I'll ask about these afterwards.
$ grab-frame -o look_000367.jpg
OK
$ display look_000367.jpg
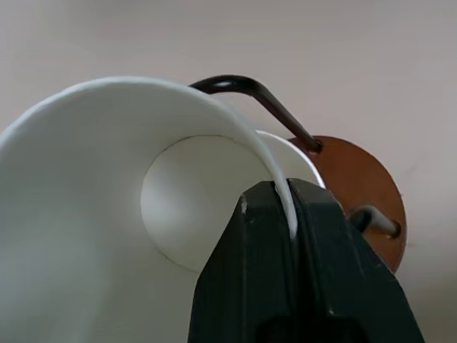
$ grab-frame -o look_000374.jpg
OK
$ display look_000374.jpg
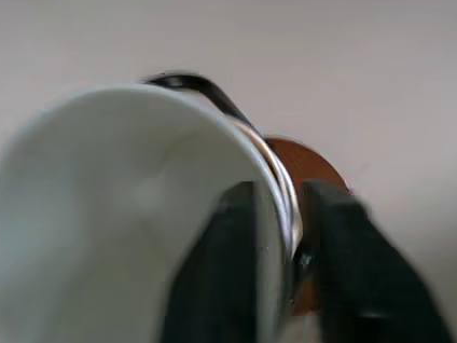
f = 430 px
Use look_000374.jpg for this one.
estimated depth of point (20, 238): 11.0 cm
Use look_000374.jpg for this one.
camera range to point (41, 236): 11.6 cm
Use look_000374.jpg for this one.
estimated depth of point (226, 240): 7.4 cm
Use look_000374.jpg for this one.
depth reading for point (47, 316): 11.1 cm
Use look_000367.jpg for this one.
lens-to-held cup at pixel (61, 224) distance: 11.1 cm
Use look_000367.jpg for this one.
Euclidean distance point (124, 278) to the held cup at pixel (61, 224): 3.5 cm
